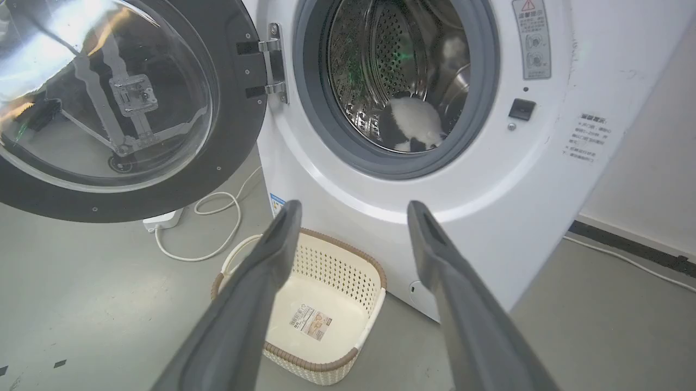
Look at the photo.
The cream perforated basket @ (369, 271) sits 54.8cm from the camera.
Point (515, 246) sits 36.4cm from the camera.
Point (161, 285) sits 66.4cm from the camera.
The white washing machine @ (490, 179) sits 35.8cm from the camera.
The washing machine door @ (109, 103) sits 35.3cm from the camera.
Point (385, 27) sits 70.2cm from the camera.
